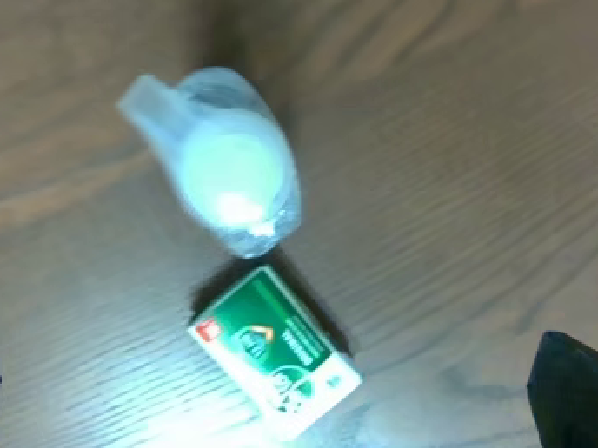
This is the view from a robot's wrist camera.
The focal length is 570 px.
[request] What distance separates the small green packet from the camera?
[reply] ~30.7 cm
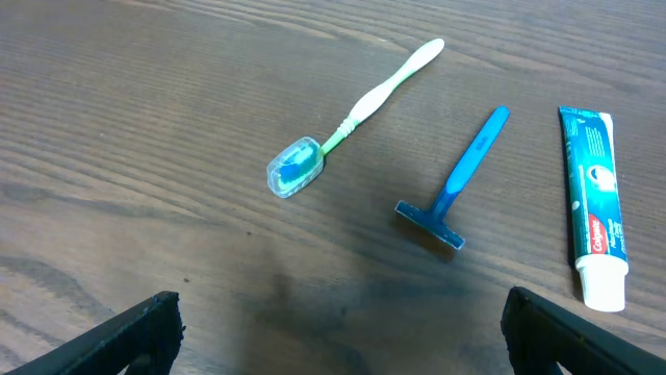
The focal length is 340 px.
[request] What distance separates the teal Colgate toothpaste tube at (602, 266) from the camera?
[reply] ~17.0 cm
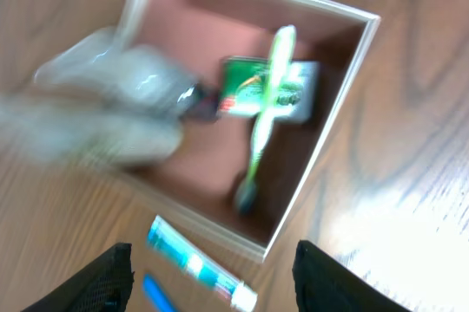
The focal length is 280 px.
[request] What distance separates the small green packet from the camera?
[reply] ~28.2 cm
